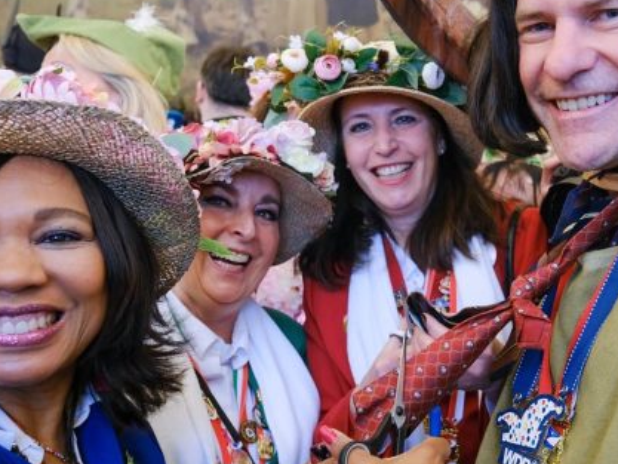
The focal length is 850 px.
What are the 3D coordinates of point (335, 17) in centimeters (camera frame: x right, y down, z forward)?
(25, -189, 750)

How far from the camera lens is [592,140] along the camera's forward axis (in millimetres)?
1374

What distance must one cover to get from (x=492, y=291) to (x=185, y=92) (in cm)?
521

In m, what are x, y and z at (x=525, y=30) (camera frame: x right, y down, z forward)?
(0.38, -0.36, 1.47)

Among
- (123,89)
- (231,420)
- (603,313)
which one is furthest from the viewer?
(123,89)

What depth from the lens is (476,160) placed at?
2.99 meters

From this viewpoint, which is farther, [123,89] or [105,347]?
[123,89]

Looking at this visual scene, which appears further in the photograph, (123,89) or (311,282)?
(123,89)

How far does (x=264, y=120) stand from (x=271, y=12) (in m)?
4.50

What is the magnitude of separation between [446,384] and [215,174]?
40.9 inches

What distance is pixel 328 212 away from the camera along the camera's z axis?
2.59m

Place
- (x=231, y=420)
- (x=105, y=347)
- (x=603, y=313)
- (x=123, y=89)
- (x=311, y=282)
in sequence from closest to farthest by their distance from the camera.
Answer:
(x=603, y=313)
(x=105, y=347)
(x=231, y=420)
(x=311, y=282)
(x=123, y=89)

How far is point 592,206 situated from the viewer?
167 cm

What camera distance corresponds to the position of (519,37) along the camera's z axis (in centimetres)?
152

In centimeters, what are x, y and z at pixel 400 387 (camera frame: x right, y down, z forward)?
(18, 30, 161)

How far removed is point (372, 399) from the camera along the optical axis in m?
1.83

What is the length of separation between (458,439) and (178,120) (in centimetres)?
337

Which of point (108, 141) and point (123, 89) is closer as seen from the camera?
point (108, 141)

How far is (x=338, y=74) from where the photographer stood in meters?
2.87

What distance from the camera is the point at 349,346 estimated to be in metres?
2.66

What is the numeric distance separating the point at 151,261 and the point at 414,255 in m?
1.41

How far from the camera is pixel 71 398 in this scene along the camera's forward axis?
1600 mm
